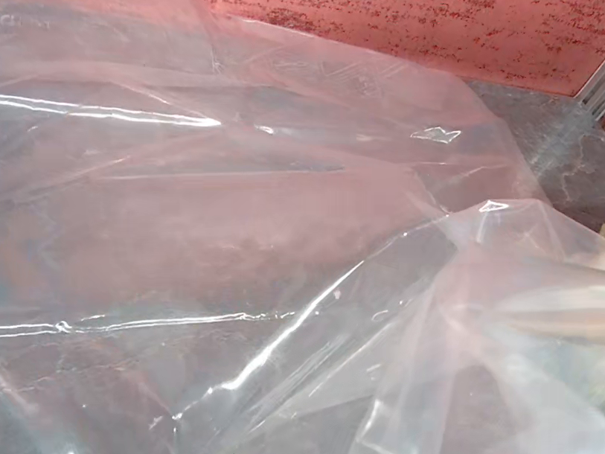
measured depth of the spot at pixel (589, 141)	62 cm
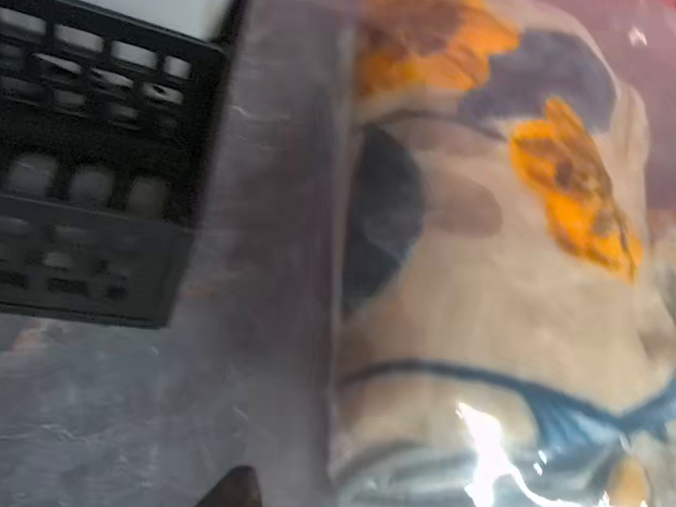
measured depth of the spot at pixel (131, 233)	25 cm
